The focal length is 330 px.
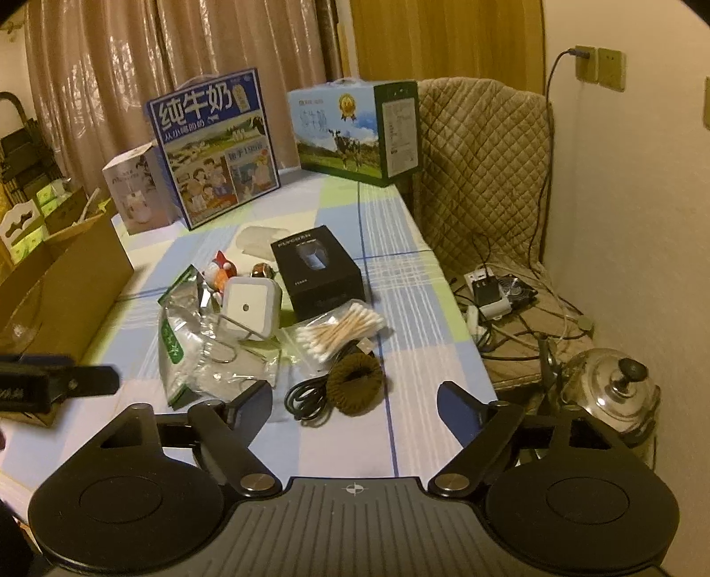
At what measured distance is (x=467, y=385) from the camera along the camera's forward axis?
0.897 feet

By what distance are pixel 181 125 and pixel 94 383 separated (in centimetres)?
52.6

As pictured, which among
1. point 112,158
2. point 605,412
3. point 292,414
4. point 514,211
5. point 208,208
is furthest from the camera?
point 112,158

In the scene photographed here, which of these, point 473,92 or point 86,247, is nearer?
point 86,247

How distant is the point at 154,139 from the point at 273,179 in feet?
0.905

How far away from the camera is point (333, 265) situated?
1.183 feet

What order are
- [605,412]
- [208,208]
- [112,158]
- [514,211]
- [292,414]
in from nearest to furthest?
[292,414], [605,412], [208,208], [514,211], [112,158]

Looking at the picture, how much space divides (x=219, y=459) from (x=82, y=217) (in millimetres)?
1522

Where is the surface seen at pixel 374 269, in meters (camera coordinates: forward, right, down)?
(0.422, 0.024, -0.048)

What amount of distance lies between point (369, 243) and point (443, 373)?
0.241m

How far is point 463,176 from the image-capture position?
752 mm

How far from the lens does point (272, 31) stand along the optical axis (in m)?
1.086

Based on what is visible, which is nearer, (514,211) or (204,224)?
(204,224)

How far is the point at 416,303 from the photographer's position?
365 millimetres

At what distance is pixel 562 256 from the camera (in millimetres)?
790

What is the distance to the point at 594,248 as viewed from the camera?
0.641 meters

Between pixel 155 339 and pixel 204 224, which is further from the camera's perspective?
pixel 204 224

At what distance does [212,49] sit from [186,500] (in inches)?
69.06

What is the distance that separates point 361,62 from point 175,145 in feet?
1.509

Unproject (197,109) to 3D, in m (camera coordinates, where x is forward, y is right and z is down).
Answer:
(0.478, -0.291, -0.360)

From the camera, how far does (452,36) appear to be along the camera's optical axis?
0.570 m

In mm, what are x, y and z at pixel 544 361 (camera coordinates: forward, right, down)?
(496, 322, 94)

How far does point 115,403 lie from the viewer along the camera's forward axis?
0.293 meters
